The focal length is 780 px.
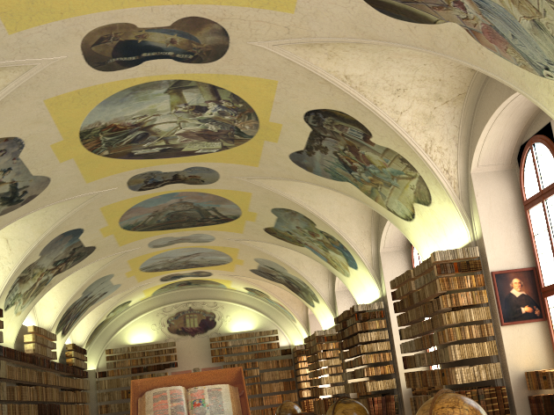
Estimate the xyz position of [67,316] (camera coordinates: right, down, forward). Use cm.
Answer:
(-814, 421, 3015)

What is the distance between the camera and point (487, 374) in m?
13.9

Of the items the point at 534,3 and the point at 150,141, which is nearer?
the point at 534,3

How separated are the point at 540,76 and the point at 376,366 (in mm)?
15016

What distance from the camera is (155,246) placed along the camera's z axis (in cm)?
2837

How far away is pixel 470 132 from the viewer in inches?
576

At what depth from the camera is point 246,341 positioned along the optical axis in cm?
3828

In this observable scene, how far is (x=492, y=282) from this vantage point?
47.1ft

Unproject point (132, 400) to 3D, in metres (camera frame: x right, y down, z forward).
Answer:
(-1.55, 2.07, 8.34)

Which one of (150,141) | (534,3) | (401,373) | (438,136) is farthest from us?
(401,373)

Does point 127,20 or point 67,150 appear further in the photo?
point 67,150

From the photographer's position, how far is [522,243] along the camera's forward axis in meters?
14.6

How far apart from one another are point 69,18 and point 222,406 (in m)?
6.44

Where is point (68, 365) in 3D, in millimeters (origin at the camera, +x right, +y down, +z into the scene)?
(-8686, 6565, 32309)

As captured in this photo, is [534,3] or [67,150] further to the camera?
[67,150]

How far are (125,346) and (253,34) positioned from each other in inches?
1120

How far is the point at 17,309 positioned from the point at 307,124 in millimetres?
12227

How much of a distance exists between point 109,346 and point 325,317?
12.5m

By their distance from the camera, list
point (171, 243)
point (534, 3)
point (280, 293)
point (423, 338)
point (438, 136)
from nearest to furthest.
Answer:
point (534, 3) → point (438, 136) → point (423, 338) → point (171, 243) → point (280, 293)

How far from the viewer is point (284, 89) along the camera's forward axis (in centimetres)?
1464

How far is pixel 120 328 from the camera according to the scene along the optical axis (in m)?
38.7

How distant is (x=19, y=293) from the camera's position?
22.8 m

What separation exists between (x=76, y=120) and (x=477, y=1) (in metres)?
8.37
